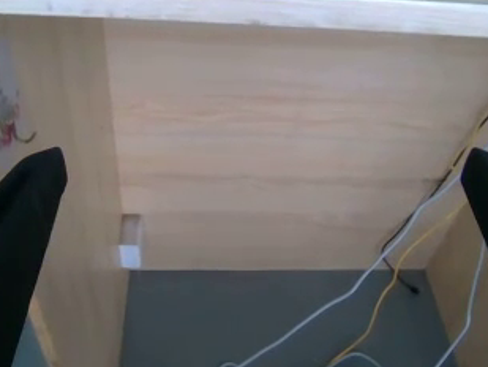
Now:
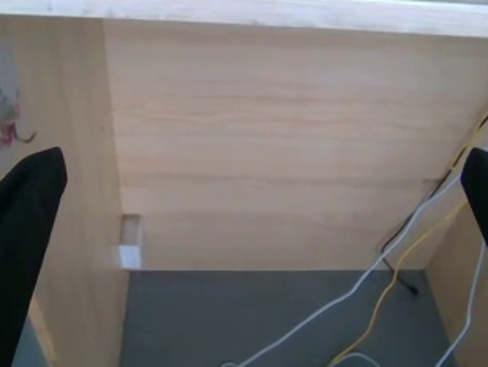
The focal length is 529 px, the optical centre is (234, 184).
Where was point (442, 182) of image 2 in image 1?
[443, 182]
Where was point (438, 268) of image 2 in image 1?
[438, 267]
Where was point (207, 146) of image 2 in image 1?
[207, 145]
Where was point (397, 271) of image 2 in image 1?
[397, 270]
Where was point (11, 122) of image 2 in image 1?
[11, 122]
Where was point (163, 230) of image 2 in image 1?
[163, 229]
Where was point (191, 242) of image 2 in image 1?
[191, 242]
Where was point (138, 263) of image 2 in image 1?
[138, 262]
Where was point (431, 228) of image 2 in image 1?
[432, 228]
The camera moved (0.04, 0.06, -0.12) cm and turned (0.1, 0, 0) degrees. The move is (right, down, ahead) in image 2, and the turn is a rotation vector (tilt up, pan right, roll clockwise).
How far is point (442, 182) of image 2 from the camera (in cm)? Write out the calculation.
Match in image 1: (443, 182)
Lens distortion: small
Without the rotation = (443, 182) rotated by (-0.1, 0, 0) degrees = (443, 183)
Parallax in x = 443 - 442 = 1 px, too small to triangulate
Depth ≈ 110.7 cm
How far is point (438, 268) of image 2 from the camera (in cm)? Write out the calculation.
Match in image 1: (438, 267)
Lens distortion: small
Without the rotation = (438, 267) rotated by (-0.1, 0, 0) degrees = (438, 268)
Parallax in x = 438 - 438 = 0 px, too small to triangulate
Depth ≈ 126.3 cm
